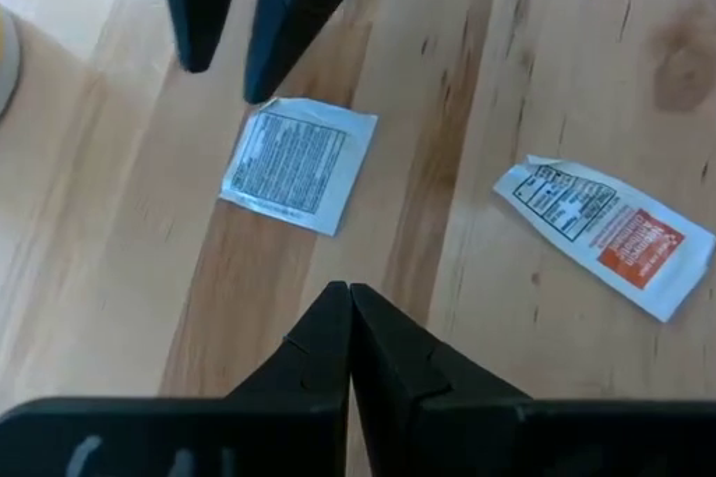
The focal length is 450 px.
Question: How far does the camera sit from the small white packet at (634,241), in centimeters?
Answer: 14.1 cm

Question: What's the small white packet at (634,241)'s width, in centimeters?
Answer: 3.0 cm

